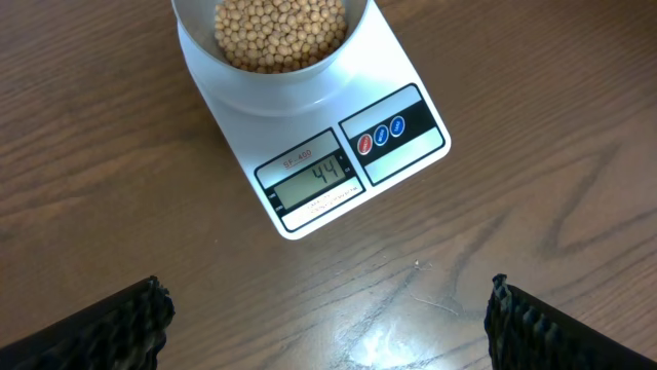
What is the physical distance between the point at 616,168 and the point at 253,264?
310 mm

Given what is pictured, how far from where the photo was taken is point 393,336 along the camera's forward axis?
0.855 feet

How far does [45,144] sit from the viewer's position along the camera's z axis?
0.869 ft

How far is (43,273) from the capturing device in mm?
257

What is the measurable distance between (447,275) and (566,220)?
0.360ft

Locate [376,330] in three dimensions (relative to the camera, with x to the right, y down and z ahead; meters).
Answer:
(0.035, 0.113, 0.261)

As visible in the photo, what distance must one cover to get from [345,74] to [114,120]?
190 mm

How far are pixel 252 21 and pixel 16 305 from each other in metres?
0.279

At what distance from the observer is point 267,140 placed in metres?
0.247

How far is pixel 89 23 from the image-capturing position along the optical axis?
0.898 ft

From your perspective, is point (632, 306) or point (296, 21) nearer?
point (296, 21)

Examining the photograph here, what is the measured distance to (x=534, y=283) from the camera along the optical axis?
0.876 ft

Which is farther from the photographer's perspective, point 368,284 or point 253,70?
point 368,284

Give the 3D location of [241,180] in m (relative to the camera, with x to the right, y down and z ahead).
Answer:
(-0.072, -0.004, 0.267)

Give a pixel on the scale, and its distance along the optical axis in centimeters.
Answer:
(247, 139), 24.7 centimeters

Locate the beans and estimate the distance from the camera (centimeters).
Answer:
(278, 32), 22.1 centimeters

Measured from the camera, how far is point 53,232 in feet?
0.853

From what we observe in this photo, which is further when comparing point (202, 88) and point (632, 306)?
point (632, 306)

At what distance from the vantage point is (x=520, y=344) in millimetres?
83
